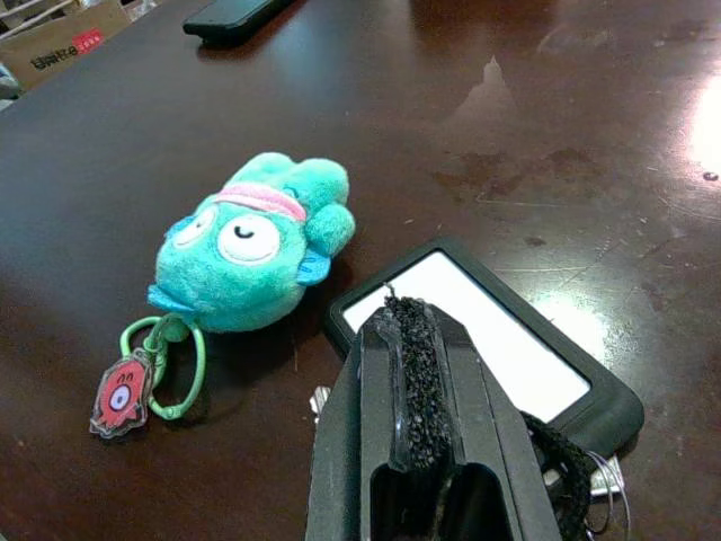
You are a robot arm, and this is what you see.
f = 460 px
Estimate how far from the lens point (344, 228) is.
Around 0.190 m.
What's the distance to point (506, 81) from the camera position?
Looks like 0.283 m.
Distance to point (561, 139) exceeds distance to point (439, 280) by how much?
About 0.046 m further away.
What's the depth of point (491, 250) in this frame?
I'd estimate 0.197 m.
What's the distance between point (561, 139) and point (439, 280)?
approx 0.113 m
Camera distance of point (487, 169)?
Roughly 0.233 m.
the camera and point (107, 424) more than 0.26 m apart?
no
